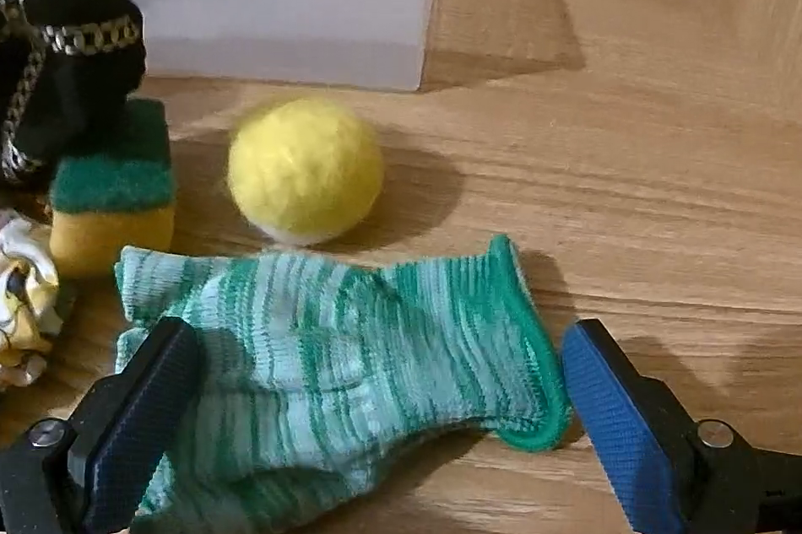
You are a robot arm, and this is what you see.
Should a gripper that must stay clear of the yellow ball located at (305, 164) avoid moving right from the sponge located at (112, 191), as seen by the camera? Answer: yes
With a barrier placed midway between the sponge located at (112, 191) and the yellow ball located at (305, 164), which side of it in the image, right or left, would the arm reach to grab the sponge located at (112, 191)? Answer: left
